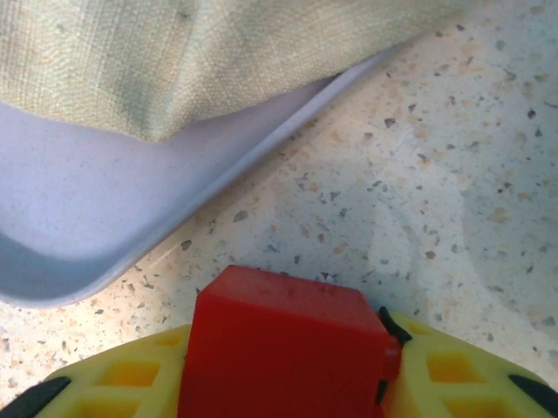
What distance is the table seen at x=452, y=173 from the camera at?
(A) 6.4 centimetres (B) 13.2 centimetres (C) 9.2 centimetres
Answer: C
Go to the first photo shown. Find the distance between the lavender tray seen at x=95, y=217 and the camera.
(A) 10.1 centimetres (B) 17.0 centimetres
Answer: A
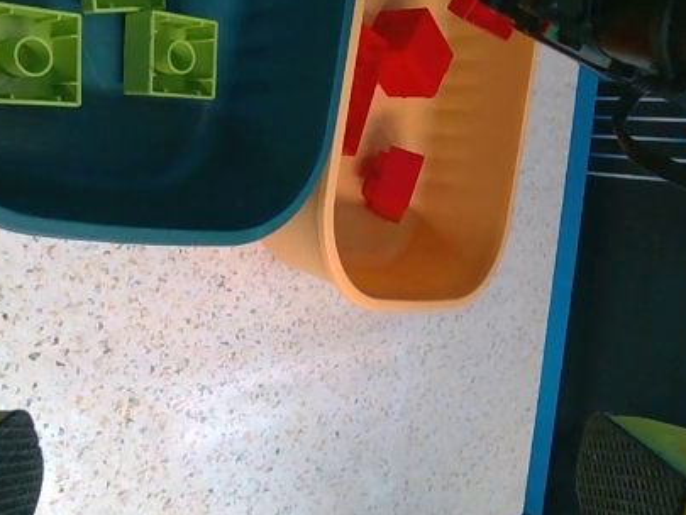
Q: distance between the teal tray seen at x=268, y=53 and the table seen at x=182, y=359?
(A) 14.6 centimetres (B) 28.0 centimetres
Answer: A
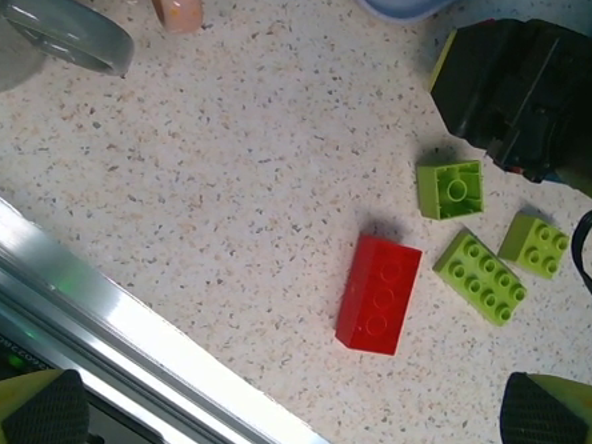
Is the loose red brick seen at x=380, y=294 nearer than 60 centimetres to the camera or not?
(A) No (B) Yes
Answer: B
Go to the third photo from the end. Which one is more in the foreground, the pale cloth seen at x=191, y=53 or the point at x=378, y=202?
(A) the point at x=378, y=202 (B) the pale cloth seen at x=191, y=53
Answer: B
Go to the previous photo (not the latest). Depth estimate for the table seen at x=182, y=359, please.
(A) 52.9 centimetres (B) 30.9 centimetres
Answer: B
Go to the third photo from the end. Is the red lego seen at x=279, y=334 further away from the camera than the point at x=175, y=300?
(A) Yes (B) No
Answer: B
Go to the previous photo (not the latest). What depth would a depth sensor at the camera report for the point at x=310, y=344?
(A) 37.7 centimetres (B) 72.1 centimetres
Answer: A
